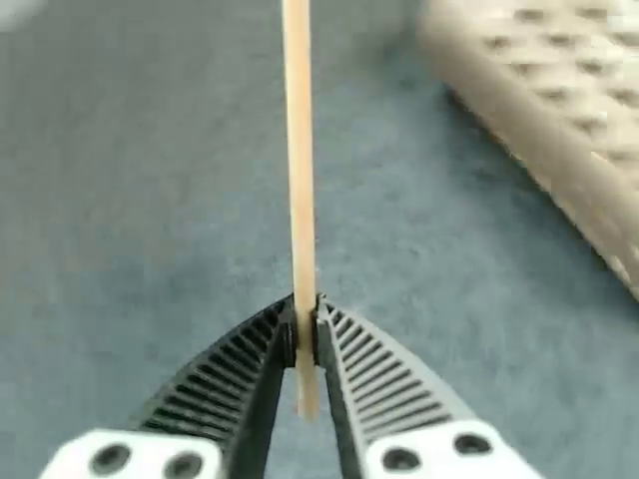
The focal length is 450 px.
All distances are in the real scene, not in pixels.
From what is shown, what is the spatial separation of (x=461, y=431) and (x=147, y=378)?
0.230m

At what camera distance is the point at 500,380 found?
0.227 meters

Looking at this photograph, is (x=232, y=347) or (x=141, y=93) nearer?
(x=232, y=347)

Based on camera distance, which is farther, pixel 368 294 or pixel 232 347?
pixel 368 294

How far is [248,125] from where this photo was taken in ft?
0.954

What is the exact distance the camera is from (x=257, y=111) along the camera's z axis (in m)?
0.292

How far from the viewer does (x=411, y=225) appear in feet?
0.820

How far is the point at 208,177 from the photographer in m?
0.285

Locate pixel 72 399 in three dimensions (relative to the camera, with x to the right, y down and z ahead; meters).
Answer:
(-0.142, 0.099, 0.271)

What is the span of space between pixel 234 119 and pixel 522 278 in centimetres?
19.5

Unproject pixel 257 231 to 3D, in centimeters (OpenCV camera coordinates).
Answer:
(-3.2, -0.2, 27.2)

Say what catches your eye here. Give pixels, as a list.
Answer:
- chopstick (297, 149)

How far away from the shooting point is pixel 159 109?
304 mm

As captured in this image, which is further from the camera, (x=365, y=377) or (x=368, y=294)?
(x=368, y=294)

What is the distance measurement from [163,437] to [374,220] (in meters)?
0.195

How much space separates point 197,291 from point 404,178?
0.451 feet

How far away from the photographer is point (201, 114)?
0.984 ft

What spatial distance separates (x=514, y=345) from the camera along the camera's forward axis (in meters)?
0.228
